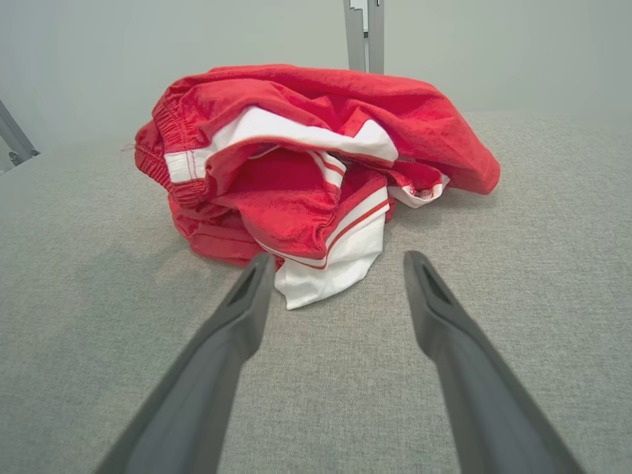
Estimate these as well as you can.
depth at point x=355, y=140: 22 centimetres
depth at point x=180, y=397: 6 centimetres
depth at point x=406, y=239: 27 centimetres
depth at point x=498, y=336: 21 centimetres
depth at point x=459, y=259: 25 centimetres
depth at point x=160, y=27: 71 centimetres
